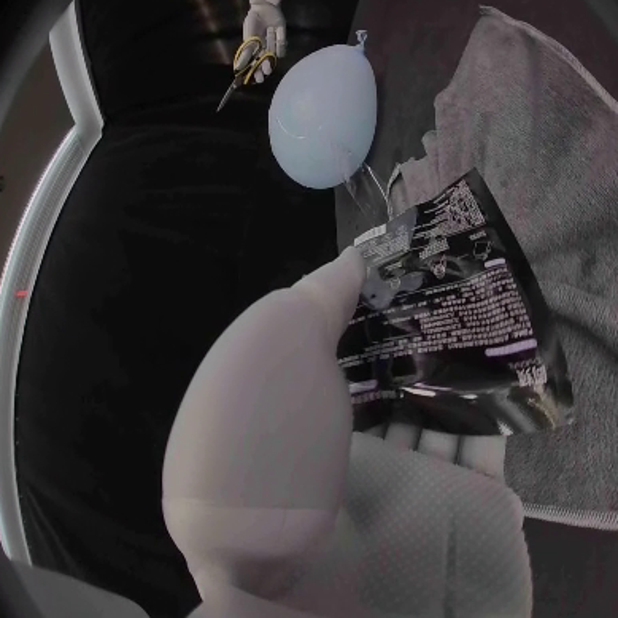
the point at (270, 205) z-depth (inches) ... 36.0
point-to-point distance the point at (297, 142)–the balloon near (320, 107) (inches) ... 2.1
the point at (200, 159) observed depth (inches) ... 38.3
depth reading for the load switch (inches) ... can't see any load switch
